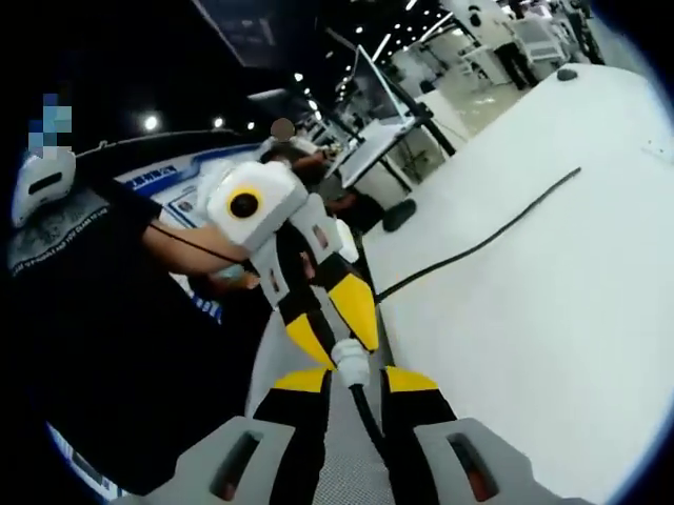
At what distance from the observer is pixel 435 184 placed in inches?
19.46

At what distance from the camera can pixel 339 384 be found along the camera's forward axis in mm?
271

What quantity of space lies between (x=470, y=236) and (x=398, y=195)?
148.3 centimetres

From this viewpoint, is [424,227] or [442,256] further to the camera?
[424,227]

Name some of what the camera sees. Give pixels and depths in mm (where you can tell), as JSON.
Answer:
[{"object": "gland", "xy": [348, 358], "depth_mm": 121}, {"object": "dark cable", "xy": [367, 415]}]

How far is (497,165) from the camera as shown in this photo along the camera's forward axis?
0.350 m

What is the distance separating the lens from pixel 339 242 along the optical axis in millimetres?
156

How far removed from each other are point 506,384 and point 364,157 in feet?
2.040

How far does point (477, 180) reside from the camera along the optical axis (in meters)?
0.377

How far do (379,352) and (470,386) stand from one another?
0.532 ft

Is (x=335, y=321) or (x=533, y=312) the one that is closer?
(x=533, y=312)

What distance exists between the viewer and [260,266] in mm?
189

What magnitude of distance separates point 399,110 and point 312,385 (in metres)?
0.578

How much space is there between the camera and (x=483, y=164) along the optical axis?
1.264ft

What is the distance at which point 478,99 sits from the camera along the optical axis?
7.951 ft

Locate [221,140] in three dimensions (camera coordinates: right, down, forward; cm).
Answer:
(-200.2, -194.8, 276.1)

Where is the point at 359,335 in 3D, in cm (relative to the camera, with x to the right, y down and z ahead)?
(0.8, 4.4, 13.0)

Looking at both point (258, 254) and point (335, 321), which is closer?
point (258, 254)
